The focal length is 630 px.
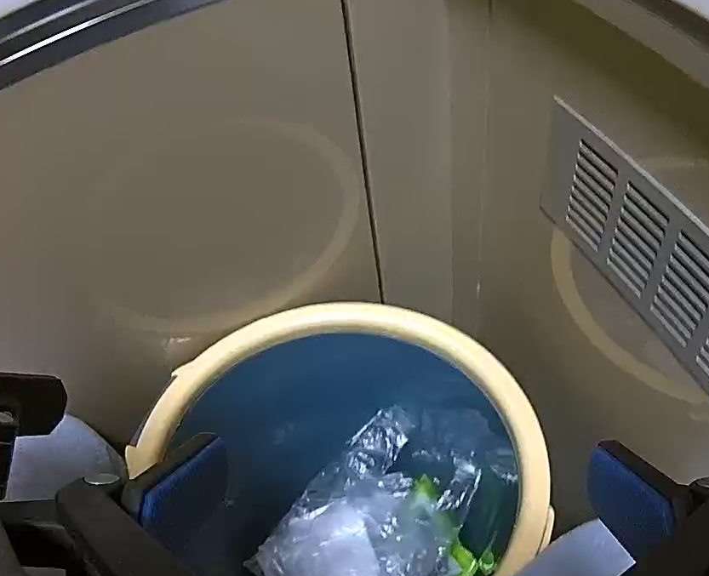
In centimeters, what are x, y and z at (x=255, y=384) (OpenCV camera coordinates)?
(-8.2, 7.9, 51.7)

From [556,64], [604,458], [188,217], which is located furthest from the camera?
[188,217]

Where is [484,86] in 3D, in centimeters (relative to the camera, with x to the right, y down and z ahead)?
(8.0, -12.7, 38.1)

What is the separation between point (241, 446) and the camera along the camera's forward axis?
1.776ft

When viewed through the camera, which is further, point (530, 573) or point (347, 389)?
point (347, 389)

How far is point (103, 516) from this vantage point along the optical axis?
8.1 cm

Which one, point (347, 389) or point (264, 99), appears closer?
point (264, 99)

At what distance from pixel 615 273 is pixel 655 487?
0.25 meters

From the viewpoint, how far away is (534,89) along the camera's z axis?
0.33 meters

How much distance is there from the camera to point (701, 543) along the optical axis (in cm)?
6.8

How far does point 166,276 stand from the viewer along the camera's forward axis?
1.424 ft

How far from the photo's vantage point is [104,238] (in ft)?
1.27

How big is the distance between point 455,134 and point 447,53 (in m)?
0.07

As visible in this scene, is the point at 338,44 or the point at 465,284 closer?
the point at 338,44

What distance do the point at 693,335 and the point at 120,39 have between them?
13.04 inches

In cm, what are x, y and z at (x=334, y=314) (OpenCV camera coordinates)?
(-1.6, 2.1, 50.1)

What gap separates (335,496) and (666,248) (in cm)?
38.5

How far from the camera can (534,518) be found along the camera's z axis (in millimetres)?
373

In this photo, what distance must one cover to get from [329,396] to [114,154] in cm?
28.7

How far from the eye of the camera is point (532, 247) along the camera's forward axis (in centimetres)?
41.1

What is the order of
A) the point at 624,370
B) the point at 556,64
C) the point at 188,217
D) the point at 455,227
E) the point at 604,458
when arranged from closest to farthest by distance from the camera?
the point at 604,458 → the point at 556,64 → the point at 624,370 → the point at 188,217 → the point at 455,227

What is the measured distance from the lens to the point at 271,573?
20.86 inches

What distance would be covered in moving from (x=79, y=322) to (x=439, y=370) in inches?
10.73
